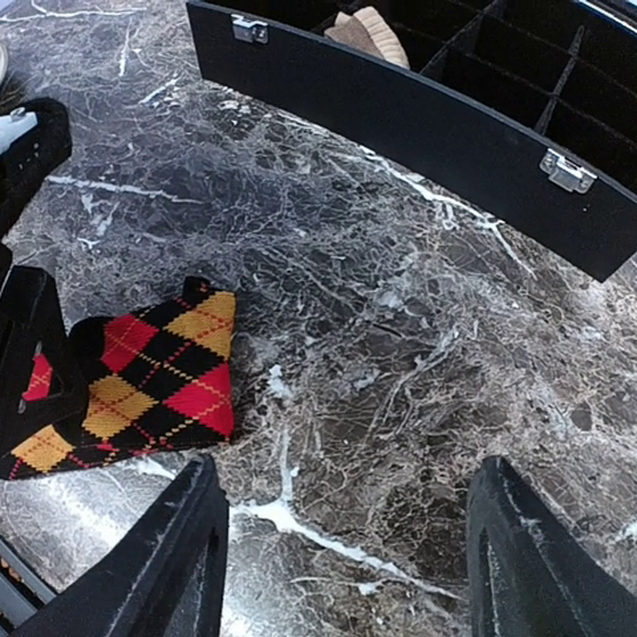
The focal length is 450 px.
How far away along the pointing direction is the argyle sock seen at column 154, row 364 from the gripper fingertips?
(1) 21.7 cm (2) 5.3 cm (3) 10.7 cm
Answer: (3) 10.7 cm
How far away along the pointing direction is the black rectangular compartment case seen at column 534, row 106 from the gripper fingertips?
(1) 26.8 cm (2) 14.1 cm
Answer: (1) 26.8 cm
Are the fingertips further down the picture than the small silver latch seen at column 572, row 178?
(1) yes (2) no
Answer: (1) yes
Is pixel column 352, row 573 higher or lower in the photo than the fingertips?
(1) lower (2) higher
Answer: (1) lower
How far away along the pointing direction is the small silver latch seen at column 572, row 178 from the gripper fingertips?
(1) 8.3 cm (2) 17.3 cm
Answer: (2) 17.3 cm
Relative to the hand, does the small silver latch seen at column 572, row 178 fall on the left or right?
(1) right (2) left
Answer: (1) right
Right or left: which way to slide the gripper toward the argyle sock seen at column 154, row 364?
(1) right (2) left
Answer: (2) left
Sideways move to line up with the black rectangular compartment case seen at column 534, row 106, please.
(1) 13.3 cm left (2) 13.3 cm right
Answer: (2) 13.3 cm right
